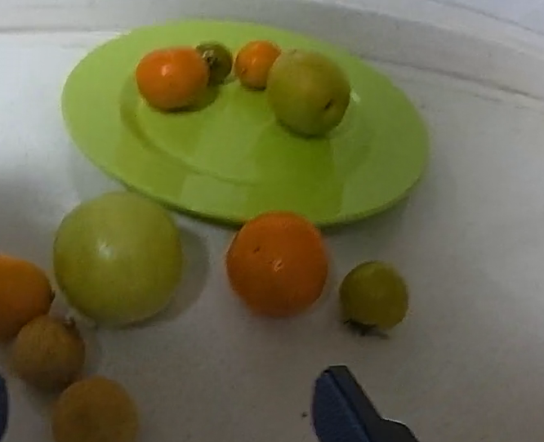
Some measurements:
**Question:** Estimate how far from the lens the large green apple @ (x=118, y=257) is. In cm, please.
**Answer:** Estimated at 16.4 cm.

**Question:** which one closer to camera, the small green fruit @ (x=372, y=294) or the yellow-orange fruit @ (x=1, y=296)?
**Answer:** Closer: the yellow-orange fruit

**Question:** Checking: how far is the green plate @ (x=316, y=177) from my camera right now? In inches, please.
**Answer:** That's 10.7 in.

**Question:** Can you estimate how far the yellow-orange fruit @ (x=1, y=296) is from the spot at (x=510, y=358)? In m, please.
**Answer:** Roughly 0.225 m in a straight line.

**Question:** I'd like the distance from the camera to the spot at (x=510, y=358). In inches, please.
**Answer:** 8.6 in from the camera.

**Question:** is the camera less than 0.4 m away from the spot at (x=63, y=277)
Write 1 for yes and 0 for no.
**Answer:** 1

